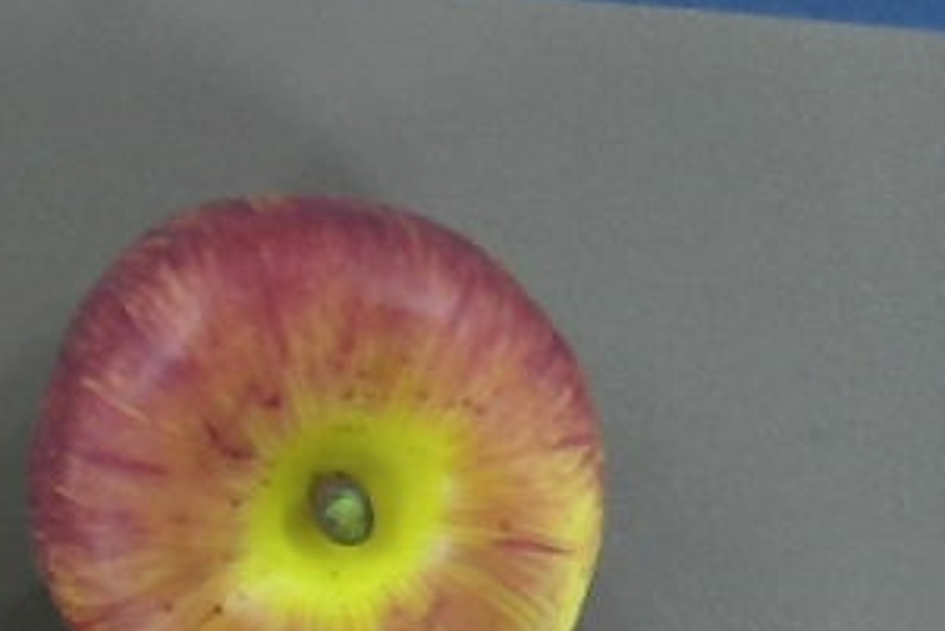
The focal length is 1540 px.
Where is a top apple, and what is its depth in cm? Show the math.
Pixel: (321, 463)
Edge pixels: (32, 486), (601, 486)
Size in pixels = 601 − 32 = 569 px
Actual size ≈ 6.2 cm
Distance from the camera = focal length × actual size / size in pixels = 1540 × 6.2 / 569 = 16.8 cm
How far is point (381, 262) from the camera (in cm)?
16.2
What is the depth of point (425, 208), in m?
0.213
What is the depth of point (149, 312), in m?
0.162
